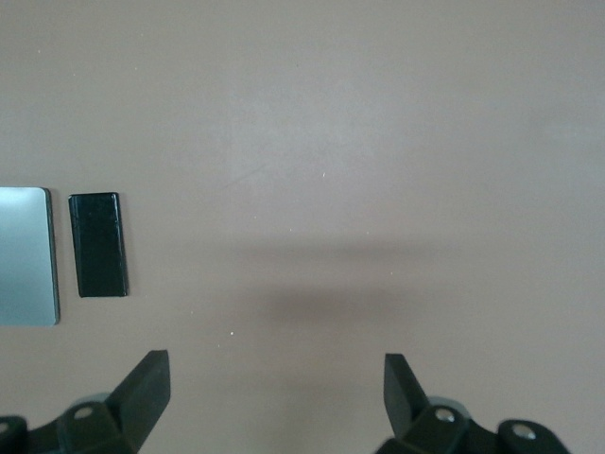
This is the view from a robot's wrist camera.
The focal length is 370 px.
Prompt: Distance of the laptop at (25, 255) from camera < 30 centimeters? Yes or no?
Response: no

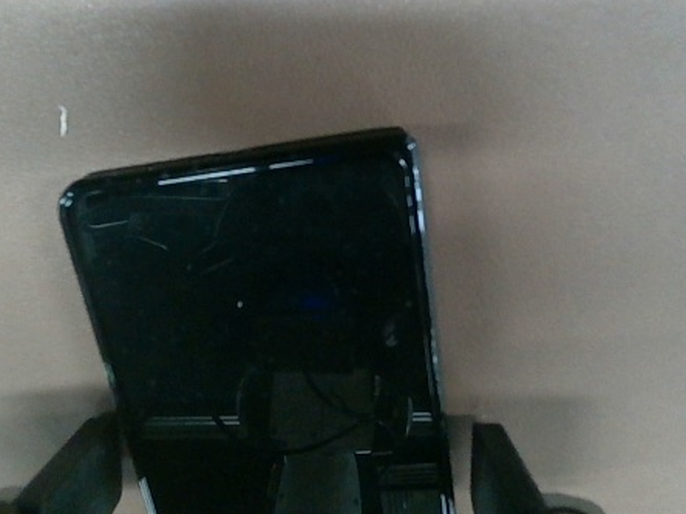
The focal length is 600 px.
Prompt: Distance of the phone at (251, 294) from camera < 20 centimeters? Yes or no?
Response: yes

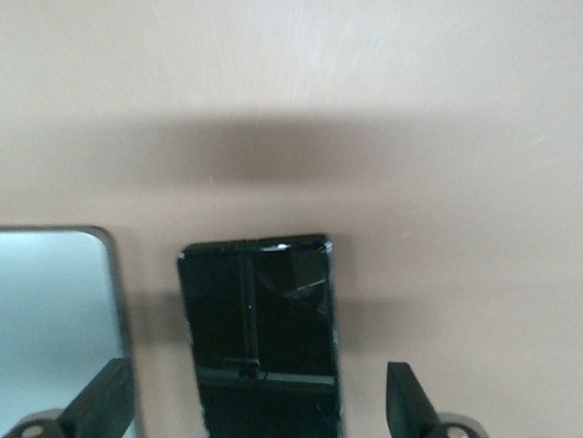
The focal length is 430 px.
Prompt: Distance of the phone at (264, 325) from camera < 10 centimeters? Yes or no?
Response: no

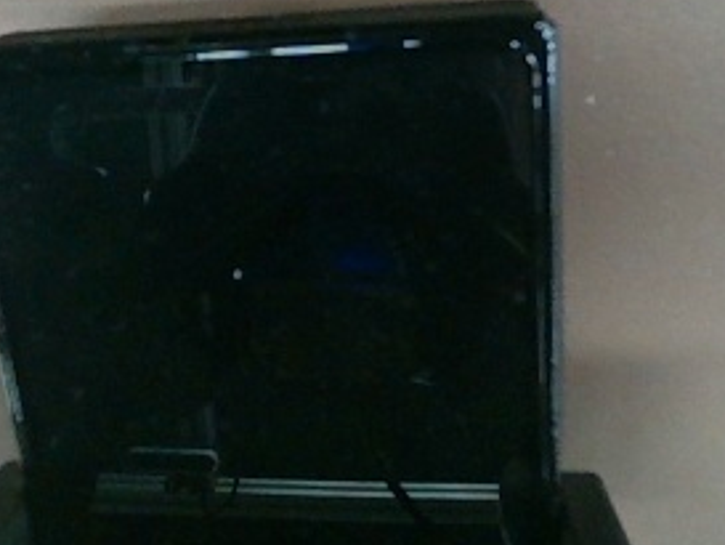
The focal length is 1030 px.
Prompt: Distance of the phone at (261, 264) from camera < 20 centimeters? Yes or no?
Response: yes

